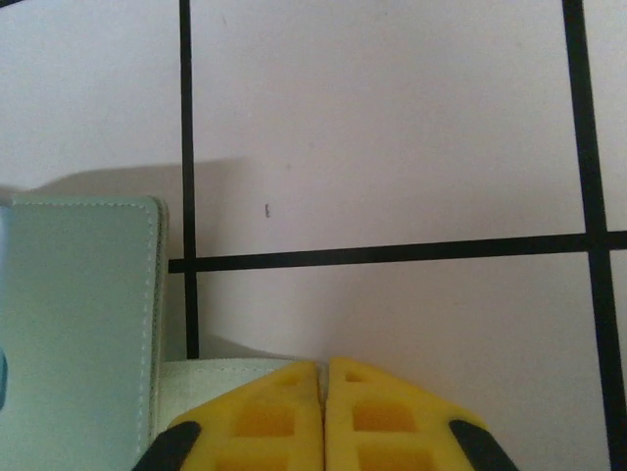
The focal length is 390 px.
Prompt: If I'm looking through this camera, how far away is the spot at pixel <517, 301>? Tell me briefly.
Response: The camera is 8.4cm from the spot at pixel <517, 301>.

Prompt: What's the distance from my viewpoint to the spot at pixel <438, 393>? Tell me briefly.
Response: The depth is 8.8cm.

Prompt: Say the depth of the spot at pixel <126, 88>. Tell me briefly.
Response: Looks like 12.1cm.

Prompt: Tell me the distance from the viewpoint to the spot at pixel <554, 312>. Tell me briefly.
Response: I'd say 8.2cm.

Prompt: How far from the camera would you say the spot at pixel <595, 376> is? Tell me briefly.
Response: 7.9cm from the camera.

Prompt: Camera-to-spot at pixel <575, 125> range? Tell me briefly.
Response: Its depth is about 8.3cm.

